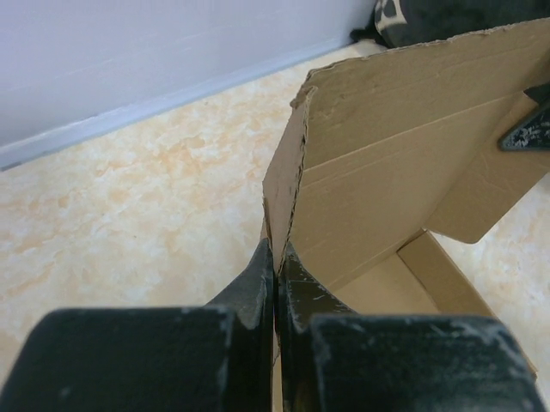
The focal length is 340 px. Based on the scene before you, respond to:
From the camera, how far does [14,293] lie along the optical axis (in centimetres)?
39.8

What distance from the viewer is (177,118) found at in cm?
54.1

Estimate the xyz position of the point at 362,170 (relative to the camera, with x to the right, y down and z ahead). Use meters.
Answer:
(0.048, -0.021, 0.194)

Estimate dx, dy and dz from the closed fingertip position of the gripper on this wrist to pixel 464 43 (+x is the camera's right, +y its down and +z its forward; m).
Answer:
(0.087, -0.096, 0.008)

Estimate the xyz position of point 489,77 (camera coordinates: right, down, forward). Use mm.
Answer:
(127, -78, 200)

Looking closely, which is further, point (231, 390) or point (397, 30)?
point (397, 30)

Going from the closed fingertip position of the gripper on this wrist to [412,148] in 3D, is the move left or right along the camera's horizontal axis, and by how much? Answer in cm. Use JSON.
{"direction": "right", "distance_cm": 8.2}

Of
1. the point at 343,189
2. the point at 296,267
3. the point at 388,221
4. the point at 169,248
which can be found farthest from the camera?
the point at 169,248

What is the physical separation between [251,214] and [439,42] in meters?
0.351

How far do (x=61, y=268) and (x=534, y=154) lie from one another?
523mm

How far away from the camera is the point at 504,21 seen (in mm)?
443

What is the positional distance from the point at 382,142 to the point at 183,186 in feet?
1.172

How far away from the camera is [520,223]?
19.33 inches

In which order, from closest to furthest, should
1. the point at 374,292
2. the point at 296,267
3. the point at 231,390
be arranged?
the point at 231,390 < the point at 296,267 < the point at 374,292

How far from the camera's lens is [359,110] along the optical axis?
14.8 cm

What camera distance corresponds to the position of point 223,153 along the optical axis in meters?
0.515

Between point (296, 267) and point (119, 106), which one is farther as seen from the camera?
point (119, 106)

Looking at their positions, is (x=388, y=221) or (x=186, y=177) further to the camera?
(x=186, y=177)

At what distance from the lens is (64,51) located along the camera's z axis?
1.391 ft

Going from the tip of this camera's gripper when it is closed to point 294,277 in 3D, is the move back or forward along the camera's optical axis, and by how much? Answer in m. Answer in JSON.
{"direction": "back", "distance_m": 0.047}

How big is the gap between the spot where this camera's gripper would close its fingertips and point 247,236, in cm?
30.8

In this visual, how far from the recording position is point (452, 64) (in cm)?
16.5

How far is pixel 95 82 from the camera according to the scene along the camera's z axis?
1.576 ft

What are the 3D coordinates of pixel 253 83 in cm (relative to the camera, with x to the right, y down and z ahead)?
(-4.6, -21.6, 58.9)

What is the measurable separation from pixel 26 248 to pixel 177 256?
0.193m

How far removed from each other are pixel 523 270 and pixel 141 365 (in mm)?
555

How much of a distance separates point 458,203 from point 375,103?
0.242 m
